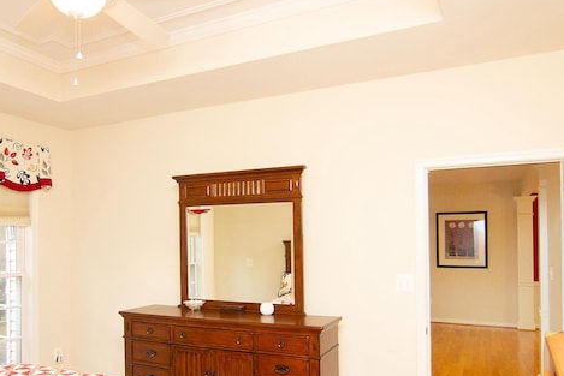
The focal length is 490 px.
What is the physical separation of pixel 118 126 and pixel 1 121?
3.19ft

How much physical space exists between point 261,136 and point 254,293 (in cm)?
122

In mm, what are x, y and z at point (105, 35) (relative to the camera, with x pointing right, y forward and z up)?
(-1196, 3251, 1032)

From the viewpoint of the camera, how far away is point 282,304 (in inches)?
141

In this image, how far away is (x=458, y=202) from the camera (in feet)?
28.4

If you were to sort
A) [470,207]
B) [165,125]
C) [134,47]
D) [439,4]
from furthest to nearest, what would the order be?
[470,207]
[165,125]
[134,47]
[439,4]

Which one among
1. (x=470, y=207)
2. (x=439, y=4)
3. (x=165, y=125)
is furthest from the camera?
(x=470, y=207)

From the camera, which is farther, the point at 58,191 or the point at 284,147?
the point at 58,191

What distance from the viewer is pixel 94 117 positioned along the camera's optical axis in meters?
4.23

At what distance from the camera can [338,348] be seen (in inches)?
136

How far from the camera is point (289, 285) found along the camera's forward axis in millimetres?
3602

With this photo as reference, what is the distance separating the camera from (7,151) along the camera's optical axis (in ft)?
12.8

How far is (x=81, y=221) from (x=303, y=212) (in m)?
2.29

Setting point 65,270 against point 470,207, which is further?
point 470,207

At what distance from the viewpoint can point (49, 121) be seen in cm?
432

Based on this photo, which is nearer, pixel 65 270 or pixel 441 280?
pixel 65 270

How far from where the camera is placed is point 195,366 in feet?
11.1

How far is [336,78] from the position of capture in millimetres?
3436

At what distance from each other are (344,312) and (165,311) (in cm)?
136

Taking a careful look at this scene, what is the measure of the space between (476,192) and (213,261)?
607cm

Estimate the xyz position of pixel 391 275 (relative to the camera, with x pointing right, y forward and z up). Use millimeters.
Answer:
(738, 3368, -599)

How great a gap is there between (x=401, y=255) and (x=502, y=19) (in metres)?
1.54

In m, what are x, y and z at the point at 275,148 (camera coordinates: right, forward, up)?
(-0.05, 3.80, 0.31)
